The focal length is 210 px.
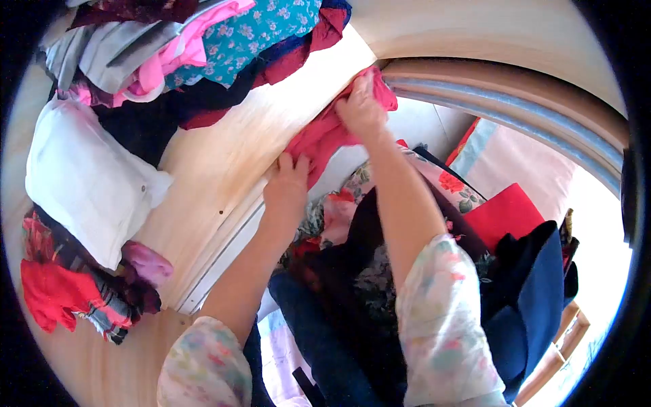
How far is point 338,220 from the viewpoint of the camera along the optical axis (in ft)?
1.820

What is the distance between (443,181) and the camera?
42.7cm

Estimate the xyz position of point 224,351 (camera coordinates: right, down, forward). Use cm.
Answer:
(-10.0, 16.3, 15.7)

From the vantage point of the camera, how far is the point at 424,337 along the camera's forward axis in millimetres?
127

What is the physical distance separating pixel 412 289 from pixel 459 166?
0.526m

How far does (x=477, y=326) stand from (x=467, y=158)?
0.554 m

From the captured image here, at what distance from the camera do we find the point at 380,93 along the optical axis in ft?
1.187

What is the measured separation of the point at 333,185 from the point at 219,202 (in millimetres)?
332

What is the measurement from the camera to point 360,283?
368 mm

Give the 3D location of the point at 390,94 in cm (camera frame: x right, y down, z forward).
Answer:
(14.7, -20.8, 37.5)

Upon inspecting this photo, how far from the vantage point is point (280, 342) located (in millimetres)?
605

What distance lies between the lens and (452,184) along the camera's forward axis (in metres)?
0.414

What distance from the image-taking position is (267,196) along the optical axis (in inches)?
12.53

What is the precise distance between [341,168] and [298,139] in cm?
26.8

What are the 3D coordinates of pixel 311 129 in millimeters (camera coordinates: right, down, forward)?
(-12, -114, 346)

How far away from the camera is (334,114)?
342 mm
